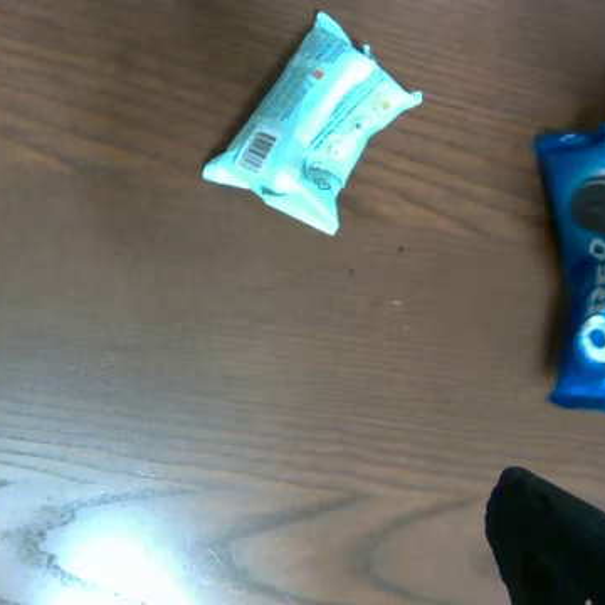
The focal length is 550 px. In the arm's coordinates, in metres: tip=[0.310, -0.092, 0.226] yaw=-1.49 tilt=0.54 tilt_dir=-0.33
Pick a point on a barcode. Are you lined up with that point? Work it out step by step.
Barcode: pixel (252, 158)
Where the gripper would land: (131, 372)
Error right in the picture ≈ 0.063 m
Error up in the picture ≈ 0.123 m
Picture right, in the arm's axes = (cos(yaw), sin(yaw)) = (cos(-1.49), sin(-1.49)) = (0.081, -0.997)
Picture up, in the arm's axes = (-sin(yaw), cos(yaw)) = (0.997, 0.081)
Move = error right * picture right + error up * picture up = 0.063 * (0.081, -0.997) + 0.123 * (0.997, 0.081) = (0.128, -0.053) m
New position = tip + move = (0.310, -0.092) + (0.128, -0.053) = (0.438, -0.145) m
Distance to move = sqrt(0.128^2 + (-0.053)^2) = 0.139 m
Lined up (within 0.02 m)? 0.139 >= 0.02, so no
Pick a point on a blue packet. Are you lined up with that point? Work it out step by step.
Blue packet: pixel (589, 160)
Where the gripper would land: (131, 372)
Error right in the picture ≈ 0.302 m
Error up in the picture ≈ 0.144 m
Picture right, in the arm's axes = (cos(yaw), sin(yaw)) = (cos(-1.49), sin(-1.49)) = (0.081, -0.997)
Picture up, in the arm's axes = (-sin(yaw), cos(yaw)) = (0.997, 0.081)
Move = error right * picture right + error up * picture up = 0.302 * (0.081, -0.997) + 0.144 * (0.997, 0.081) = (0.168, -0.289) m
New position = tip + move = (0.310, -0.092) + (0.168, -0.289) = (0.478, -0.381) m
Distance to move = sqrt(0.168^2 + (-0.289)^2) = 0.334 m
Lined up (within 0.02 m)? 0.334 >= 0.02, so no
